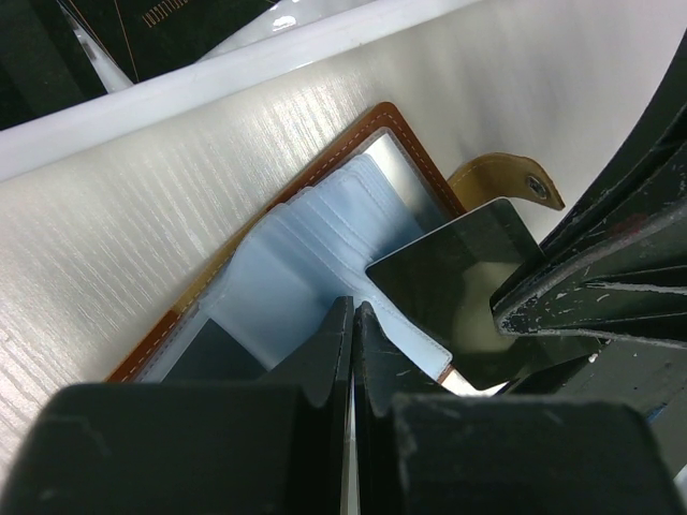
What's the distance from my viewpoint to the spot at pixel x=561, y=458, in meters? About 0.030 meters from the camera.
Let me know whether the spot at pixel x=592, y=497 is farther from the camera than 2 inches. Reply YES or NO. NO
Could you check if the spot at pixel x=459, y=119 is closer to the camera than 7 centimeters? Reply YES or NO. NO
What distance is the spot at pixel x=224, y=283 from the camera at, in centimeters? That's 13.2 centimeters.
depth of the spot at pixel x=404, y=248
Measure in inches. That's 5.4 inches.
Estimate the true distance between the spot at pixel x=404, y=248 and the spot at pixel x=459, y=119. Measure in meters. ~0.061 meters
